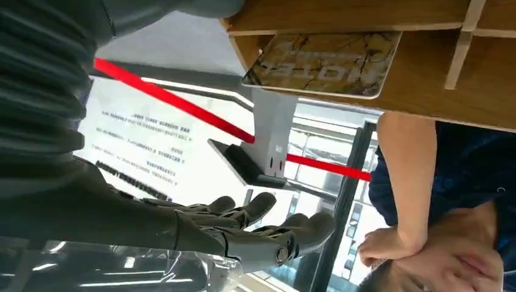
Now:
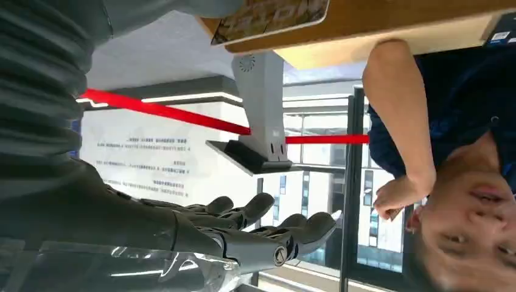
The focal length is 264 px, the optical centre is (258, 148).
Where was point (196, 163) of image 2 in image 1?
[193, 155]
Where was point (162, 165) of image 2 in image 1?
[160, 148]
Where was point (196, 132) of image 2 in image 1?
[201, 126]
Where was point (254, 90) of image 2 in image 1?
[268, 104]
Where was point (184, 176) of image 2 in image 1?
[178, 165]
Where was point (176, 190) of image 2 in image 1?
[166, 176]
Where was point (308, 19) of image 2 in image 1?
[359, 90]
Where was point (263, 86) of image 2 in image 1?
[278, 99]
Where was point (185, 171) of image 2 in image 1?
[181, 160]
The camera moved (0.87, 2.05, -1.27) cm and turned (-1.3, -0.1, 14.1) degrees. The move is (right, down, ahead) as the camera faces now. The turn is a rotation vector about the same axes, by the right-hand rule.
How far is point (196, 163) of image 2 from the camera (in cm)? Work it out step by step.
Same point in image 1: (193, 155)
Lens distortion: small
With the camera's turn undone = (193, 155) rotated by (1.3, 0.1, -14.1) degrees = (196, 165)
Parallax in y = 165 - 163 = 2 px, too small to triangulate
Depth by eye ≈ 310.7 cm
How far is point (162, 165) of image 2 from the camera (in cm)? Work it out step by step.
Same point in image 1: (160, 148)
Lens distortion: small
With the camera's turn undone = (160, 148) rotated by (1.3, 0.1, -14.1) degrees = (163, 166)
Parallax in x = 163 - 162 = 1 px, too small to triangulate
Depth by eye ≈ 332.5 cm
